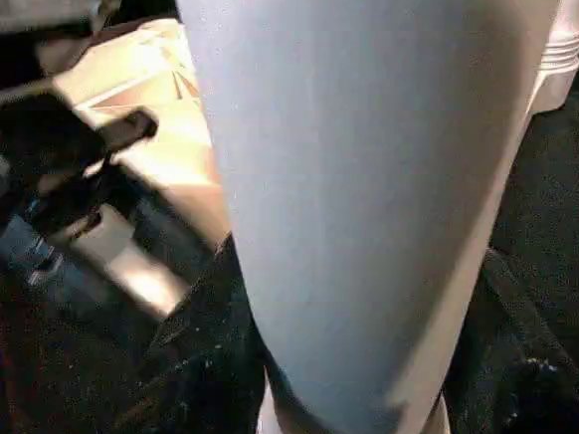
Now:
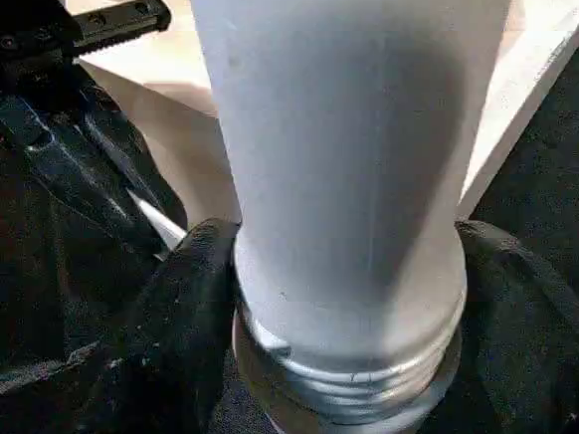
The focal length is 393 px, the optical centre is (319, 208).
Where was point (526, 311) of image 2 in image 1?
on the gripper
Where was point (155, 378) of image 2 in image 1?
on the gripper
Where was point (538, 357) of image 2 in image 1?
on the gripper
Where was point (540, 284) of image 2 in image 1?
on the gripper
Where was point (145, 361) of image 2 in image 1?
on the gripper
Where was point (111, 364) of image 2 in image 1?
on the gripper
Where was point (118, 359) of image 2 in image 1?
on the gripper
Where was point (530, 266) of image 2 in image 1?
on the gripper
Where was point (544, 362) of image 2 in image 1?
on the gripper
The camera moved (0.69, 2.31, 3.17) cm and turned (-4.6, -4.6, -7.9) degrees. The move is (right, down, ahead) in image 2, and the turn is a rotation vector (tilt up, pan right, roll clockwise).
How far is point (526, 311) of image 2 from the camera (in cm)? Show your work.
Same point in image 1: it moves with the camera, so can't triangulate
Estimated depth: about 6.9 cm
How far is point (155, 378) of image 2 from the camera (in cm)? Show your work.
Same point in image 1: it moves with the camera, so can't triangulate
Estimated depth: about 5.7 cm
